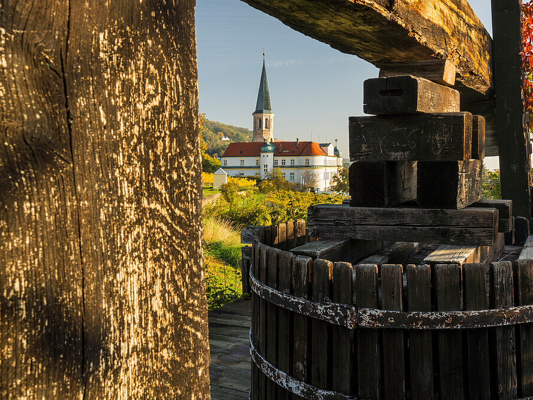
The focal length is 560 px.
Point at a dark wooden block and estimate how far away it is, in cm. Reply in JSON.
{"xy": [404, 224], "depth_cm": 219.8}
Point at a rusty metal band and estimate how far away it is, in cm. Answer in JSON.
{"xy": [430, 318], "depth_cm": 181.7}
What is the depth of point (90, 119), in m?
1.020
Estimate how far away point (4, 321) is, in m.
0.955
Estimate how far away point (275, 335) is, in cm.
207.8
